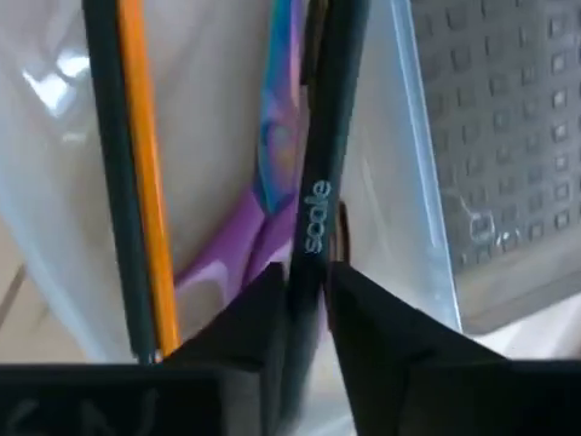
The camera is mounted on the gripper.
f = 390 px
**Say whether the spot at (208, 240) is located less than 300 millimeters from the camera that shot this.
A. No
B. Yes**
B

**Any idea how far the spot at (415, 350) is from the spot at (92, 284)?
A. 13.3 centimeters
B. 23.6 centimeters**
A

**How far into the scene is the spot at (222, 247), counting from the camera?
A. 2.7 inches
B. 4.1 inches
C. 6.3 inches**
C

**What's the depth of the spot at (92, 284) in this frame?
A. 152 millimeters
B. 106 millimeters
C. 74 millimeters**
A

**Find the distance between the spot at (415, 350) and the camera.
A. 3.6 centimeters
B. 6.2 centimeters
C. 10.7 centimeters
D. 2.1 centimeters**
B

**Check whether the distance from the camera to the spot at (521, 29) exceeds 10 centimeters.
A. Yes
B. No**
A

